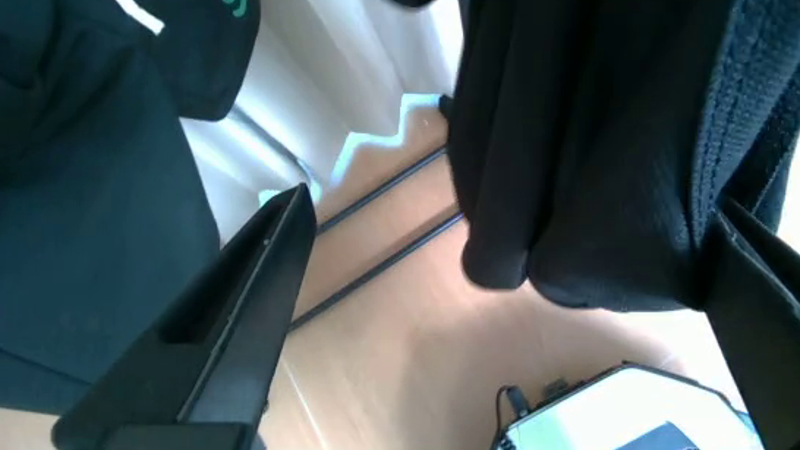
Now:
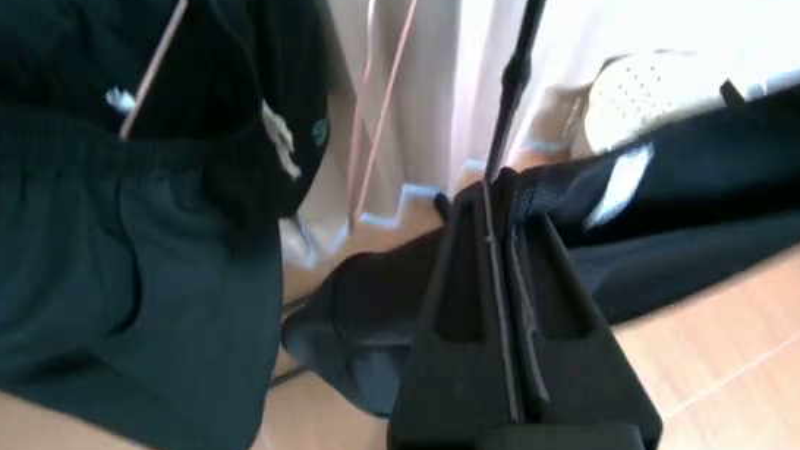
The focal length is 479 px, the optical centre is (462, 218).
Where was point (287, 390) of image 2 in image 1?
[311, 331]
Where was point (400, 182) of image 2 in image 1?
[398, 93]
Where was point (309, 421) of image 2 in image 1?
[338, 362]
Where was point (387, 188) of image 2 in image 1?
[375, 94]
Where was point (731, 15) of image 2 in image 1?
out of view
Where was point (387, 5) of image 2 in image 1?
out of view
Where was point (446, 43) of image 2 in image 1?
out of view
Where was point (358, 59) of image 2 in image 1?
out of view
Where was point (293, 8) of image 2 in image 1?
out of view
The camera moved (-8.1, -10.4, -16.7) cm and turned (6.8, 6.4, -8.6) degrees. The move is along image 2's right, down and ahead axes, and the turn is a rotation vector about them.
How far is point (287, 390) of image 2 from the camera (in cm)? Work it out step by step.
In image 1: (311, 331)
Lens distortion: small
Without the rotation = (311, 331) rotated by (-6.8, -6.4, 8.6) degrees = (222, 369)
Shift in x = 222 − 287 = -65 px
Pixels from centre = 222 − 462 = -240 px
Depth = (focal length × move right − pixels from centre × move ahead) / shift = (479 × (-8.1) − (-240) × (-16.7)) / (-65) = (-3879.9 − 4008) / (-65) = -7887.9 / (-65) = 121.4 cm
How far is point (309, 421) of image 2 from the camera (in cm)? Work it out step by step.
In image 1: (338, 362)
Lens distortion: small
Without the rotation = (338, 362) rotated by (-6.8, -6.4, 8.6) degrees = (246, 407)
Shift in x = 246 − 309 = -63 px
Pixels from centre = 246 − 462 = -216 px
Depth = (focal length × move right − pixels from centre × move ahead) / shift = (479 × (-8.1) − (-216) × (-16.7)) / (-63) = (-3879.9 − 3607.2) / (-63) = -7487.1 / (-63) = 118.8 cm
